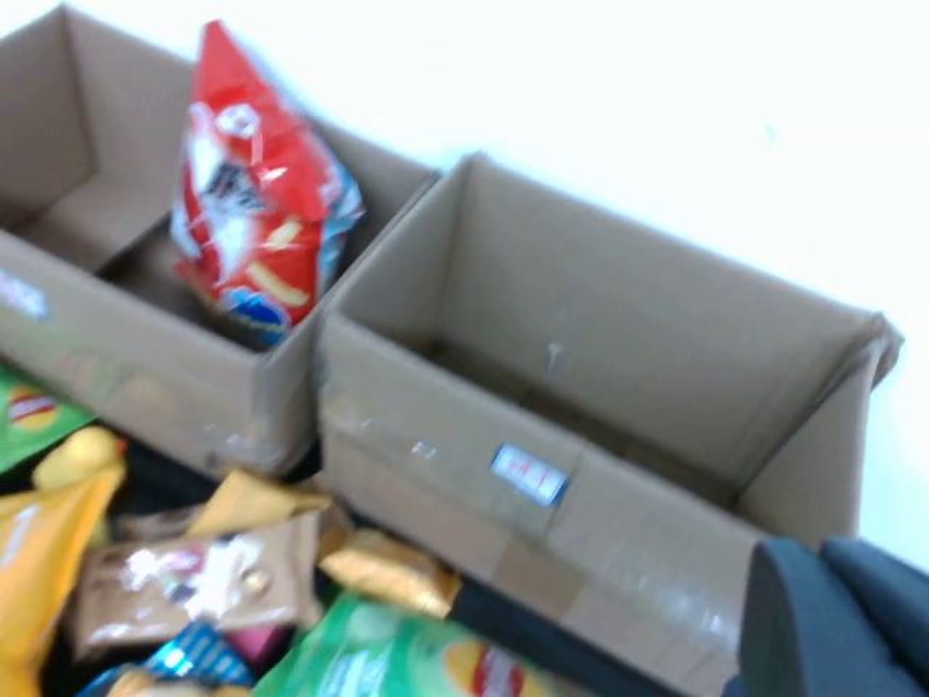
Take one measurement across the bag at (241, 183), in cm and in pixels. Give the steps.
Real span ≈ 12.0 cm
Opposite edges: (175, 241), (307, 127)
Apparent span = sqrt((307 - 175)^2 + (241 - 127)^2) = 174 px
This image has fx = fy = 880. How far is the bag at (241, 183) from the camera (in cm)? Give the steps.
Distance from the camera = focal length * real span / apparent span = 880 * 12.0 / 174 = 60.7 cm
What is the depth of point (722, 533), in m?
0.41
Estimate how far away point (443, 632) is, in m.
0.49
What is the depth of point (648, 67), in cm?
49.9
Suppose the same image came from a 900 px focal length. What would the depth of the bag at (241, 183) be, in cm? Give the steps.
Distance from the camera = focal length * real span / apparent span = 900 * 12.0 / 174 = 62.1 cm
